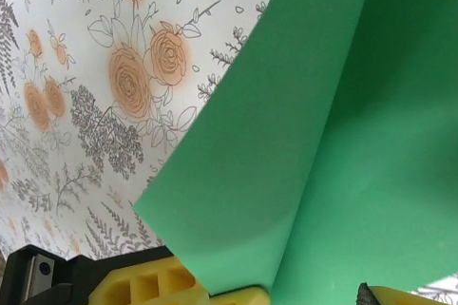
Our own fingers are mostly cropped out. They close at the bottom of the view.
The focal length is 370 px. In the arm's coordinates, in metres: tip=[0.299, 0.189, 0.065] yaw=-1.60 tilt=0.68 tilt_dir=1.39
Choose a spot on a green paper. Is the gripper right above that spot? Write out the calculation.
Green paper: at (428, 179)
Spot straight below the gripper: (374, 224)
Offset right in the picture ~ 0.015 m
Offset up in the picture ~ 0.020 m
Picture right, in the arm's axes = (cos(yaw), sin(yaw)) = (cos(-1.60), sin(-1.60)) = (-0.029, -1.000)
Picture up, in the arm's axes = (-sin(yaw), cos(yaw)) = (1.000, -0.029)
Move = offset right * picture right + offset up * picture up = 0.015 * (-0.029, -1.000) + 0.020 * (1.000, -0.029) = (0.020, -0.016) m
New position = tip + move = (0.299, 0.189) + (0.020, -0.016) = (0.319, 0.173) m
Distance to move = sqrt(0.020**2 + (-0.016)**2) = 0.026 m
Lined up (within 0.02 m)? 0.026 >= 0.02, so no
